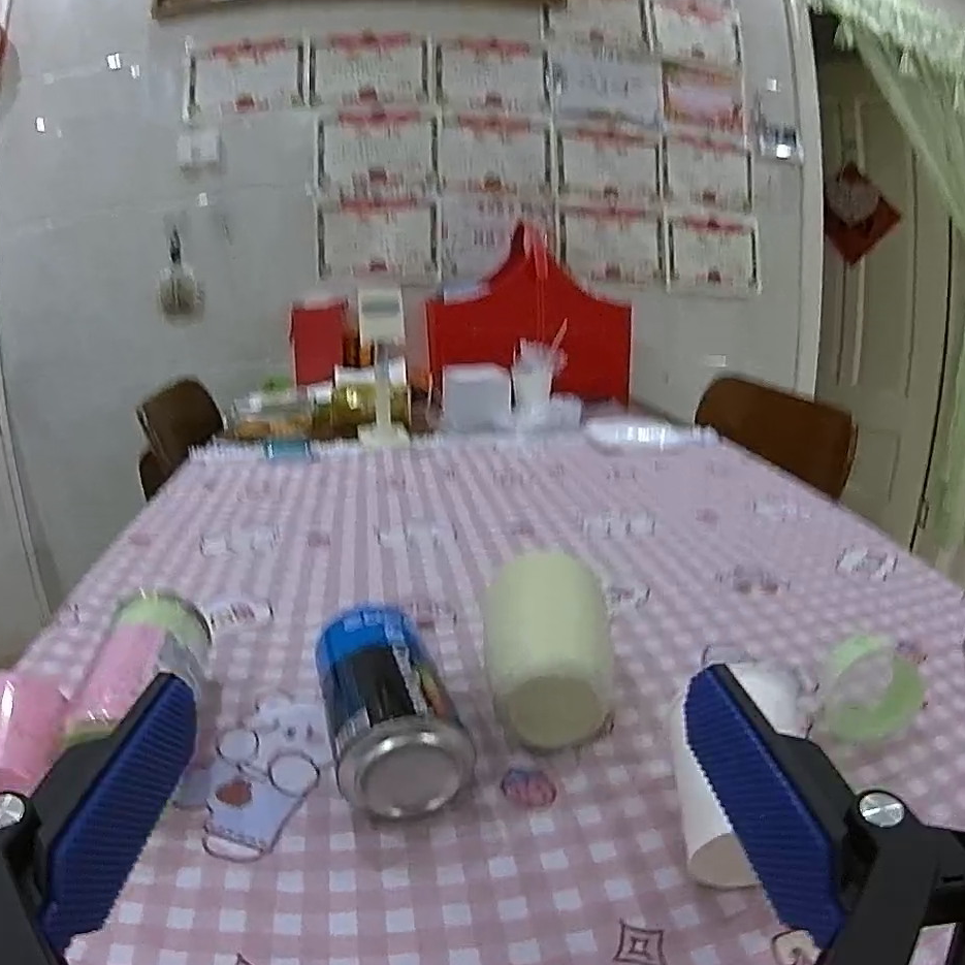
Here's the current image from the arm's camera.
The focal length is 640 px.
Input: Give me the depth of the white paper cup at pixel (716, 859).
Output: 22.0 cm.
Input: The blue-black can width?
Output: 5.9 cm.
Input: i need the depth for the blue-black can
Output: 26.2 cm.
